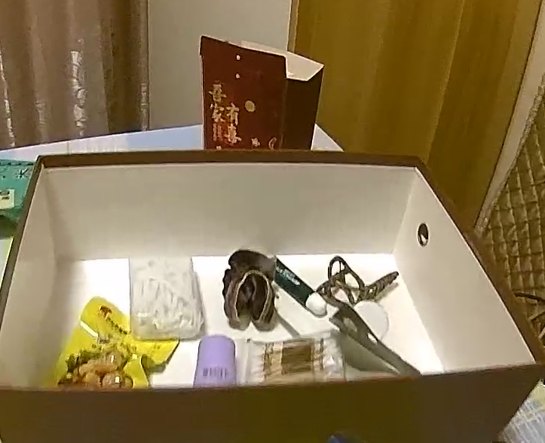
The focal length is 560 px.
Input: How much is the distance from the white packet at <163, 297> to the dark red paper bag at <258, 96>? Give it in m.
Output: about 0.231 m
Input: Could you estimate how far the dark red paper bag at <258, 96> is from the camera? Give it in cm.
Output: about 55.8 cm
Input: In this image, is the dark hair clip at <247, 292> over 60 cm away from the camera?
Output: nope
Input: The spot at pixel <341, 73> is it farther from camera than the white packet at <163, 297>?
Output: yep
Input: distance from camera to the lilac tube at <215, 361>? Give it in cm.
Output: about 39.5 cm
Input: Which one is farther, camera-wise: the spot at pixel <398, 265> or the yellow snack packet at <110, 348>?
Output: the spot at pixel <398, 265>
